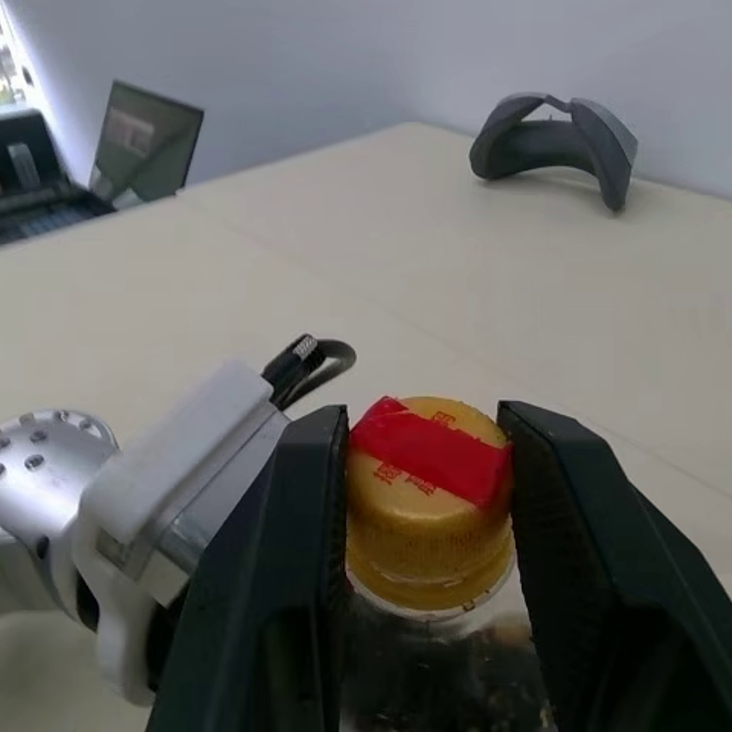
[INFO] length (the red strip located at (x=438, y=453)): 0.022 m
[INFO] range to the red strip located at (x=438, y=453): 0.087 m
